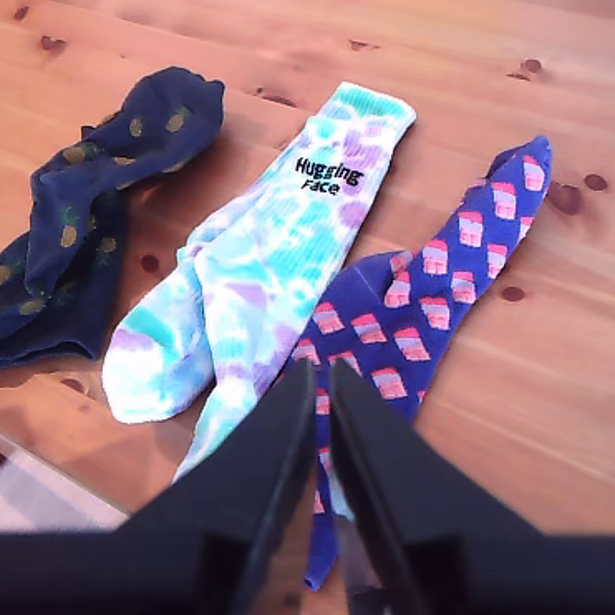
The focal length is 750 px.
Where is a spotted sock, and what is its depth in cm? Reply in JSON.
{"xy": [388, 315], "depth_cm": 45.1}
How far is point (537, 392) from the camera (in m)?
0.425
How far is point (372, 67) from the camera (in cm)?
62.4
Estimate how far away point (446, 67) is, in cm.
61.0
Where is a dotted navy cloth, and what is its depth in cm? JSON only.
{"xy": [38, 302], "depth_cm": 48.4}
